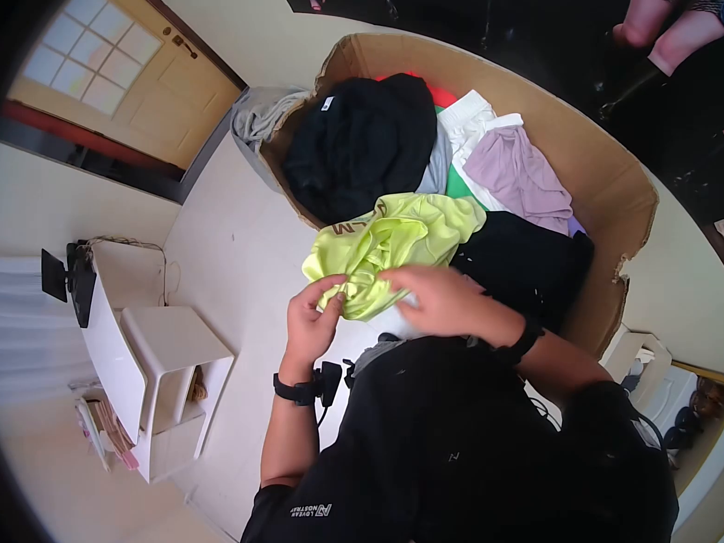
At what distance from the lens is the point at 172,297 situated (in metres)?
1.824

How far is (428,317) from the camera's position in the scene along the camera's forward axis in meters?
0.325

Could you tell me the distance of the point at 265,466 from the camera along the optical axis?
335mm

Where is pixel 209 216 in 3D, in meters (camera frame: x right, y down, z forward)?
(-1.074, -0.378, 1.761)

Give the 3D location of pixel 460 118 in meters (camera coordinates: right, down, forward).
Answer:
(0.211, -0.350, 0.550)

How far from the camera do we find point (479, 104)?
53.1 centimetres

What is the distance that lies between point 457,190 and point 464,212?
0.263ft

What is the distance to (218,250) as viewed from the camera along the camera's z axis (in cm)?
171.0

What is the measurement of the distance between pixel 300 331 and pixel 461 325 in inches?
7.87

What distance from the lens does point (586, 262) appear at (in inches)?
21.14

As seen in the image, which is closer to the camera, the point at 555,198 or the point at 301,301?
the point at 301,301

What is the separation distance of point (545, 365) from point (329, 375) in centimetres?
30.2

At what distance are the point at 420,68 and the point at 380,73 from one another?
145 mm

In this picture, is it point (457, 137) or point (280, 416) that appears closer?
point (280, 416)

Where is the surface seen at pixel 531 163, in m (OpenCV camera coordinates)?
(0.374, -0.250, 0.529)

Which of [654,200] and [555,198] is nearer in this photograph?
[654,200]

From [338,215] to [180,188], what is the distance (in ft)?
6.591

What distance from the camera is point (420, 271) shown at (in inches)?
13.14

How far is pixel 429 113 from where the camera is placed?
1.729 ft

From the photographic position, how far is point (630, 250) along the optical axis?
363 mm

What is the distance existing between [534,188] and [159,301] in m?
2.452
